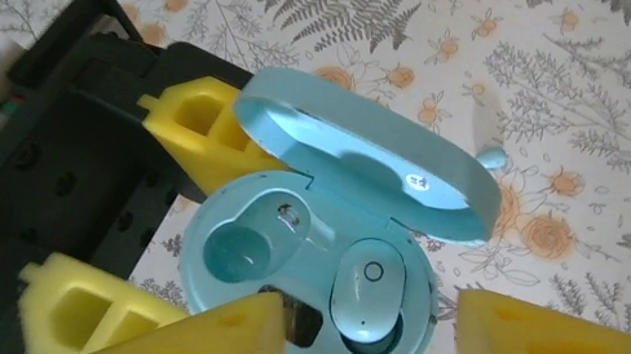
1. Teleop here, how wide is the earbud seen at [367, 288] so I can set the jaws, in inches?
0.6 inches.
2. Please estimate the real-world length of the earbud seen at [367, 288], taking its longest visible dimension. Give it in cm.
2.2 centimeters.
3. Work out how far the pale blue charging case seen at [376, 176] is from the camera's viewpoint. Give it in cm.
12.3 centimeters.
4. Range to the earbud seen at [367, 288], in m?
0.108 meters.
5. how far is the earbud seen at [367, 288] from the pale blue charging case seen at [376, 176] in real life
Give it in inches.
1.1 inches.
